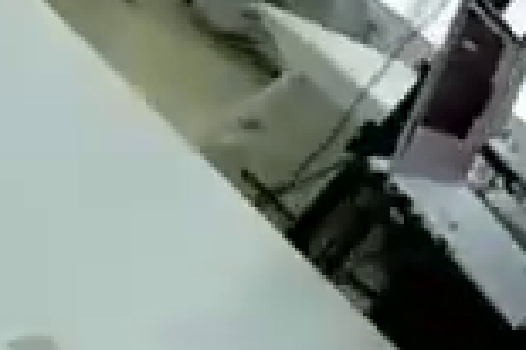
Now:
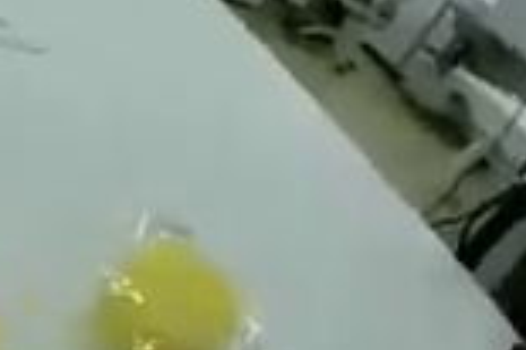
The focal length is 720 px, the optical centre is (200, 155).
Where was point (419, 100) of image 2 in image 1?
[209, 19]
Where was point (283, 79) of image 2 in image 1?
[109, 80]
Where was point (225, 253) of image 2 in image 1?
[81, 346]
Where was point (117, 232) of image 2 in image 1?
out of view
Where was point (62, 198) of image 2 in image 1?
out of view
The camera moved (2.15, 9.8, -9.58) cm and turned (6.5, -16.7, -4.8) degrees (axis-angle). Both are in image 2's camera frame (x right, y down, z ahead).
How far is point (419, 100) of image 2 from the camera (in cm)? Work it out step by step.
In image 1: (209, 19)
Lens distortion: too large to triangulate
Estimated depth ≈ 511.0 cm
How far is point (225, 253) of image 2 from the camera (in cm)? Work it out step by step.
In image 1: (81, 346)
Lens distortion: too large to triangulate
Estimated depth ≈ 52.6 cm
